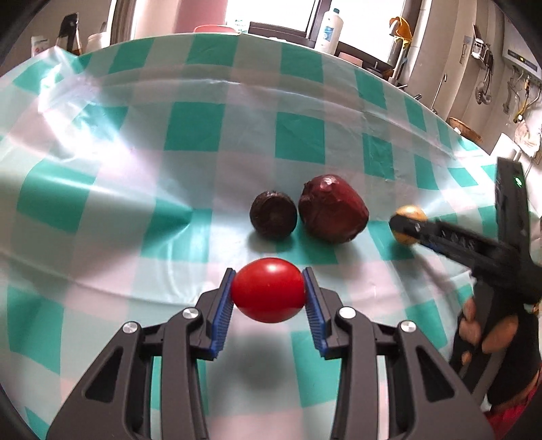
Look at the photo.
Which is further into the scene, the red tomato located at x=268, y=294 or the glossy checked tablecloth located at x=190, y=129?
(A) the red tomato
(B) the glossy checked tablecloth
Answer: B
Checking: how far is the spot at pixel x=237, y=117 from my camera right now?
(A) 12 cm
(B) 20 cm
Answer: B
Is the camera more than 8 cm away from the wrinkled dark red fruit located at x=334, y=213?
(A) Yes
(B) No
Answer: A
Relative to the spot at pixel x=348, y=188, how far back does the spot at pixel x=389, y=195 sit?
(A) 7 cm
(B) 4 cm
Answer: A
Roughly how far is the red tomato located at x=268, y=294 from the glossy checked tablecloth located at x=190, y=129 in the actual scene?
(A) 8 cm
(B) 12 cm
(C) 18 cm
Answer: C
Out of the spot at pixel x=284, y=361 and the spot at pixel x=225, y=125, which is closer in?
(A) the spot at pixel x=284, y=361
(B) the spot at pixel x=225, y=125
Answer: A
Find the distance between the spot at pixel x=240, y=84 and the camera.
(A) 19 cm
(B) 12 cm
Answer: A
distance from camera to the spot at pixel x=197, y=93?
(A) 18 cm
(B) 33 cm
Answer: A
